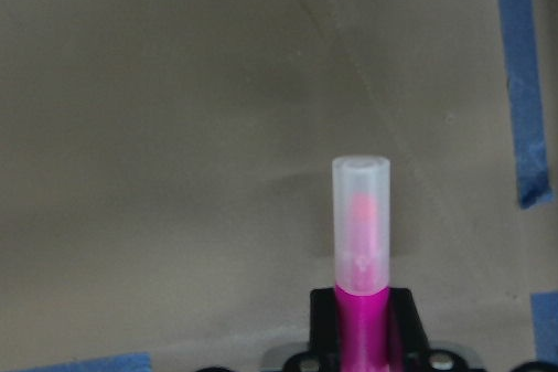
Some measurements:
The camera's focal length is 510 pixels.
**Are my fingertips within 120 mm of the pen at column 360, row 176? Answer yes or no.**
yes

